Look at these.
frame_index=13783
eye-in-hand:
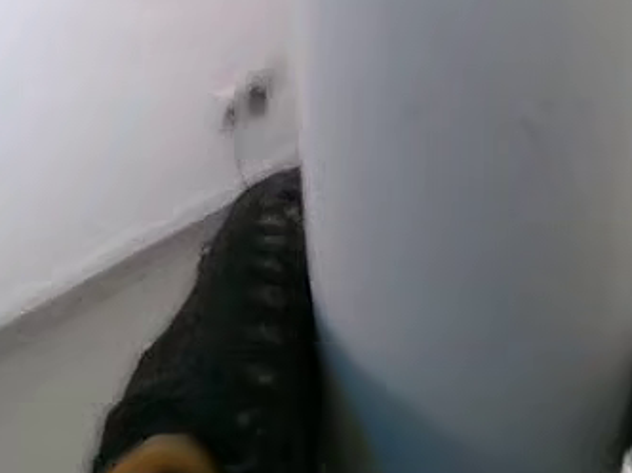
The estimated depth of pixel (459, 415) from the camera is 6.4 cm.
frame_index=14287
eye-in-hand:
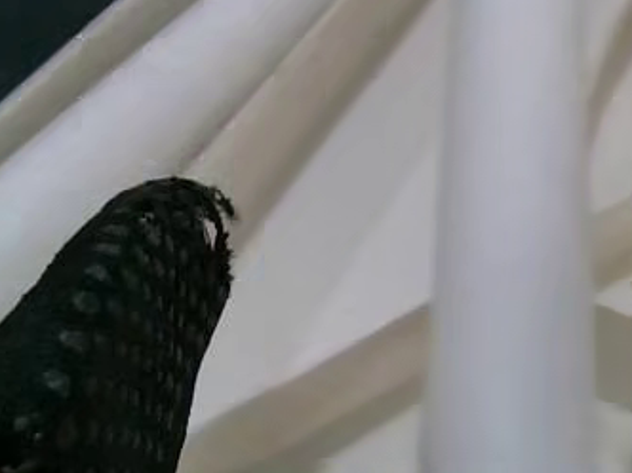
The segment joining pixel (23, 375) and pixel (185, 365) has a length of 2.3 cm.
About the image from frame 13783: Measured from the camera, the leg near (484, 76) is 5.3 cm away.
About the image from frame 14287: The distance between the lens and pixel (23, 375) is 6.5 cm.
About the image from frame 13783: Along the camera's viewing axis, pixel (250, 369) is 6.5 cm out.
